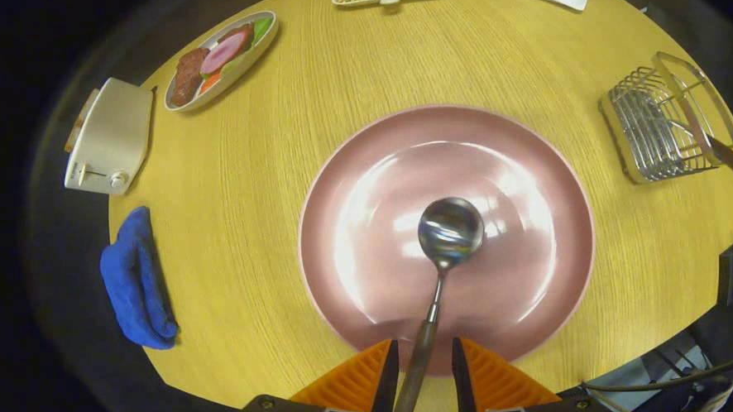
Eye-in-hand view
Prompt: Would the spot at (289, 112) be more than 10 centimetres from the camera in this shot? Reply YES or NO.
Response: YES

Prompt: distance from camera to the spot at (392, 282)? Tell me briefly.
Response: I'd estimate 17.9 centimetres.

Prompt: What distance is the spot at (493, 298) from the camera at? Tell me briefly.
Response: I'd say 15.6 centimetres.

Prompt: Is the spot at (444, 64) farther from the camera than the spot at (519, 316)? Reply YES or NO.
Response: YES

Prompt: How far off is the spot at (289, 112) from the spot at (401, 132)? Tell me briefly.
Response: Around 11.8 centimetres.

Prompt: Can you tell how far the spot at (401, 132) is from the camera? Tell me briefly.
Response: Maybe 18.2 centimetres.

